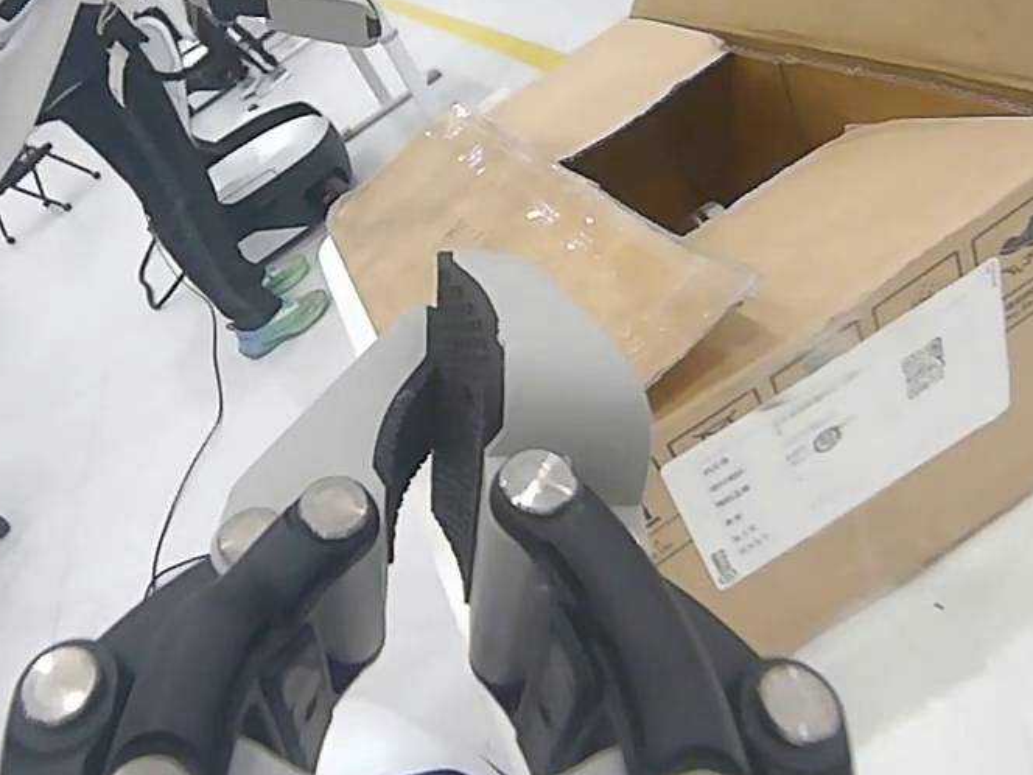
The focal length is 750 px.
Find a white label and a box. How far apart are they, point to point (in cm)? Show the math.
White label: pixel (926, 382), depth: about 25.2 cm
Box: pixel (870, 341), depth: about 23.8 cm
Offset in the image plane: about 3.3 cm
Depth offset = 25.2 - 23.8 = 1.4 cm
Straight-line distance = sqrt(offset in the image plane^2 + depth offset^2) = sqrt(3.3^2 + 1.4^2) = 3.6 cm
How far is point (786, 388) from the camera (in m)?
0.237
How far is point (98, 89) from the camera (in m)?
1.667
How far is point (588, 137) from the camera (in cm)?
38.0
